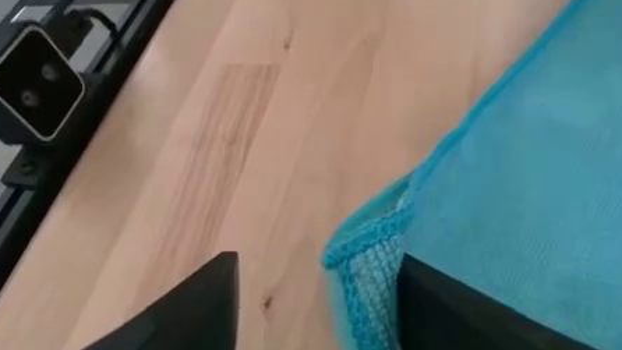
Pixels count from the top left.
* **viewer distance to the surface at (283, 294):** 17 centimetres
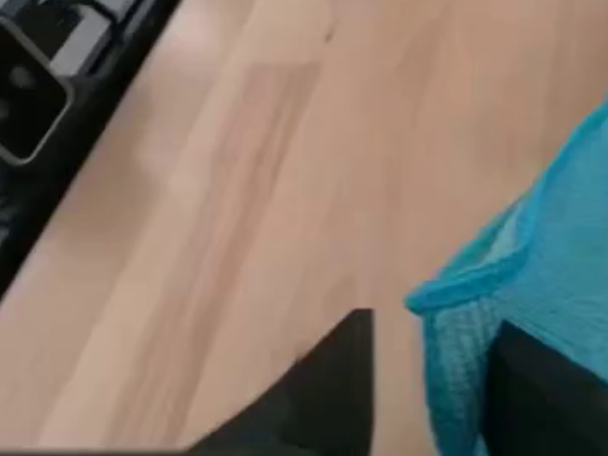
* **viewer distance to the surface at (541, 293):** 14 centimetres
